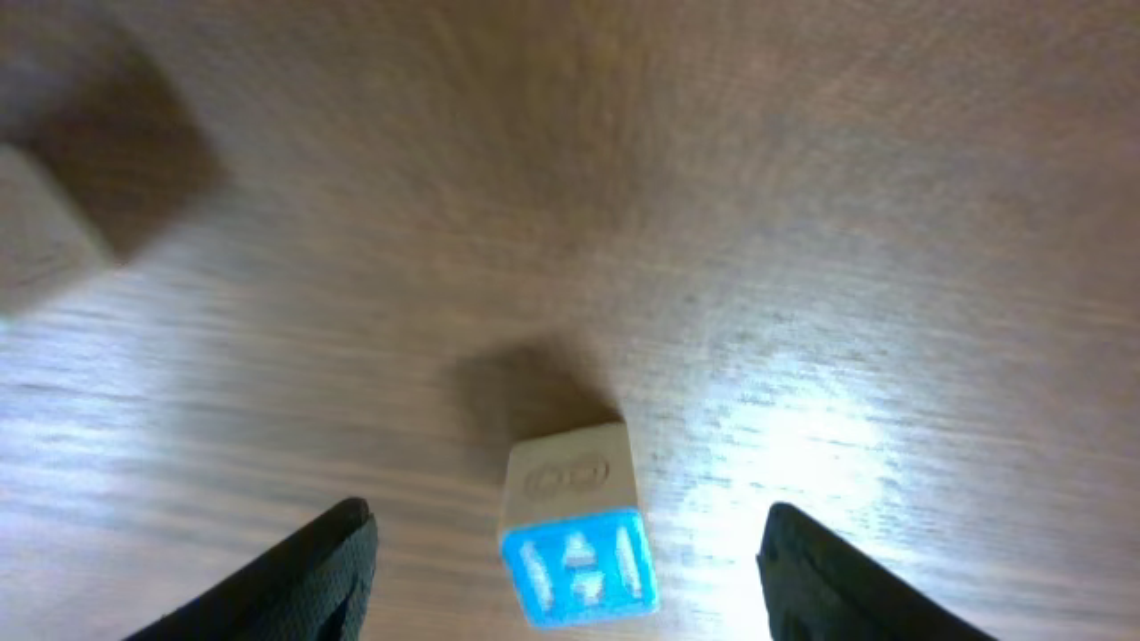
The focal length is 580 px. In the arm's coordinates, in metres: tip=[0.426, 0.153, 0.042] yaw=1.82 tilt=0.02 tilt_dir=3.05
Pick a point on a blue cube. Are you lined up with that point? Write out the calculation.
Blue cube: pixel (579, 561)
Spot straight below the gripper: (564, 382)
Error right in the picture ~ 0.003 m
Error up in the picture ~ -0.025 m
Picture right, in the arm's axes = (cos(yaw), sin(yaw)) = (cos(1.82), sin(1.82)) = (-0.247, 0.969)
Picture up, in the arm's axes = (-sin(yaw), cos(yaw)) = (-0.969, -0.247)
Move = error right * picture right + error up * picture up = 0.003 * (-0.247, 0.969) + (-0.025) * (-0.969, -0.247) = (0.023, 0.009) m
New position = tip + move = (0.426, 0.153) + (0.023, 0.009) = (0.449, 0.162) m
Length of the move = sqrt(0.023**2 + 0.009**2) = 0.025 m
Lined up (within 0.02 m)? 0.025 >= 0.02, so no
